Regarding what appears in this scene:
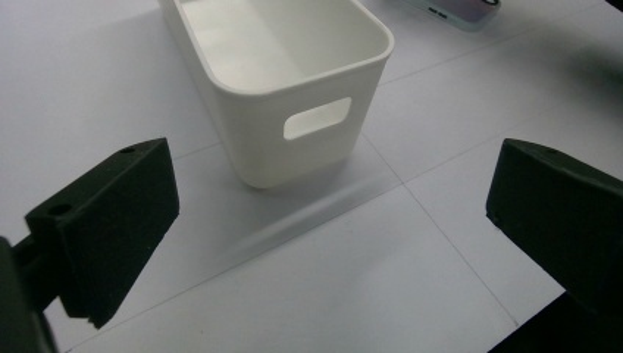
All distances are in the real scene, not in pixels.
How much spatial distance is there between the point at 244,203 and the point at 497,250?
16.8 centimetres

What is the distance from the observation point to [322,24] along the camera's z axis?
8.84 inches

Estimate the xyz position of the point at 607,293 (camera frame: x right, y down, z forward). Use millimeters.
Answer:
(58, 23, 62)

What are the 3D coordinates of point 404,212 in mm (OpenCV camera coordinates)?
(63, 24, 217)

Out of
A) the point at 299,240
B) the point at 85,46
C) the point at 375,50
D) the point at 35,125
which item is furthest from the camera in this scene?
the point at 85,46

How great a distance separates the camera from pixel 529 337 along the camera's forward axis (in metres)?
0.18

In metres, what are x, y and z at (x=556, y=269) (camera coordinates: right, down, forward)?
(0.053, 0.020, 0.069)

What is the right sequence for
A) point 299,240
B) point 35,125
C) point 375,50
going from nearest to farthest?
1. point 375,50
2. point 299,240
3. point 35,125

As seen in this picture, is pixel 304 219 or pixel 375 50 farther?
pixel 304 219

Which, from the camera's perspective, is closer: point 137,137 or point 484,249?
point 484,249

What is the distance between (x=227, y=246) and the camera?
19.6 centimetres

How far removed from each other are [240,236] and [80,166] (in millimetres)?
126

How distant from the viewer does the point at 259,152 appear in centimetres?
17.8

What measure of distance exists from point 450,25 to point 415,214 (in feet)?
0.79

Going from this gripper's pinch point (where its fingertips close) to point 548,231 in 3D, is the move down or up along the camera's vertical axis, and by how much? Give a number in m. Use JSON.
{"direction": "down", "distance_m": 0.017}

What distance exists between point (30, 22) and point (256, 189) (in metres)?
0.29

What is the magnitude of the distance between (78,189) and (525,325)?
221 millimetres

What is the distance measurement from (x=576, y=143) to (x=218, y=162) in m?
0.29

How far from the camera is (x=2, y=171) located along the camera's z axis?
0.21 m

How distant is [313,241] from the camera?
20.1 centimetres

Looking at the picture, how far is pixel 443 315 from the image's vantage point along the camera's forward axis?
181 millimetres

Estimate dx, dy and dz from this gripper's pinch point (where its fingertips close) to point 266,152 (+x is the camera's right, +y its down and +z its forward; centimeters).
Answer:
(-3.0, -0.9, 7.2)

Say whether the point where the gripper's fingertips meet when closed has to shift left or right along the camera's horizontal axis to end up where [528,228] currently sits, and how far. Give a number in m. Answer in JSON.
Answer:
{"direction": "right", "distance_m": 0.047}

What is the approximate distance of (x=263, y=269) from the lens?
7.45 inches

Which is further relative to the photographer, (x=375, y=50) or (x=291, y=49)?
(x=291, y=49)

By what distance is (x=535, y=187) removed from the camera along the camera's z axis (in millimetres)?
72

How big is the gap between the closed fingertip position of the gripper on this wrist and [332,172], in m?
0.12
